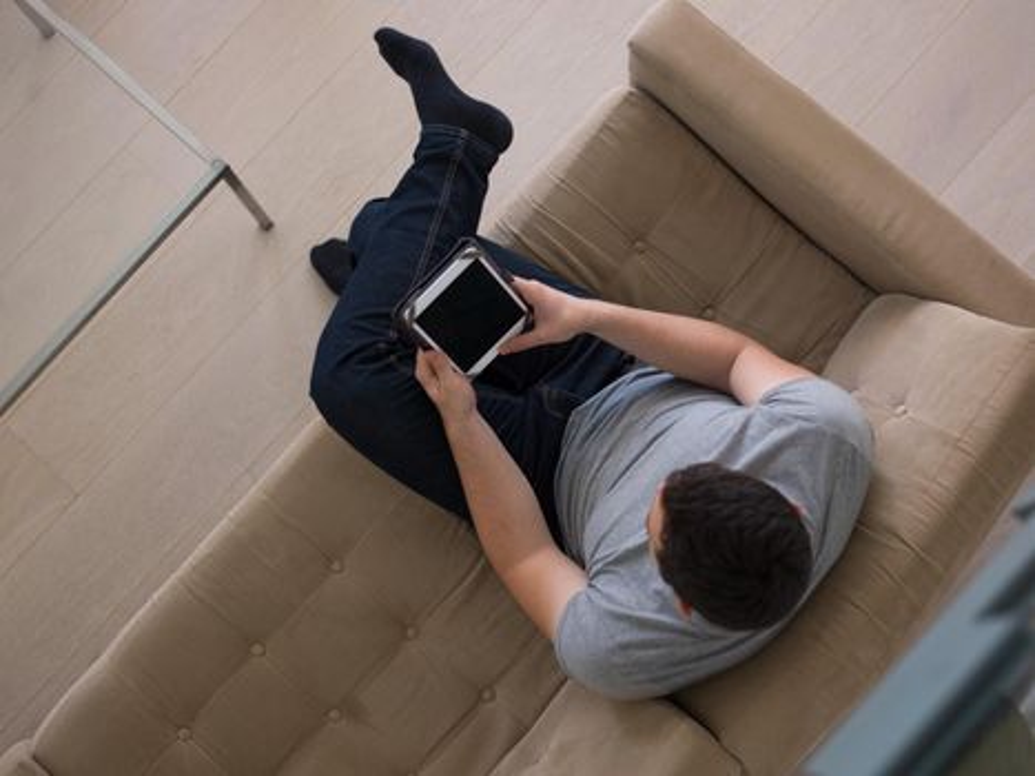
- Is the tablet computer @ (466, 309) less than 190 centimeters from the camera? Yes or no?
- no
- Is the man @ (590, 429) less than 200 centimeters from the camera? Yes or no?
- no
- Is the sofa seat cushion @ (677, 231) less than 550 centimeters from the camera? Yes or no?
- yes
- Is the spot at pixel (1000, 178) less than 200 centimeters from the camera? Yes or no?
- no
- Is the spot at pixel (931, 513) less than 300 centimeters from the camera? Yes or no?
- yes
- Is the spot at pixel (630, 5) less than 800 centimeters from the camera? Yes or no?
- yes
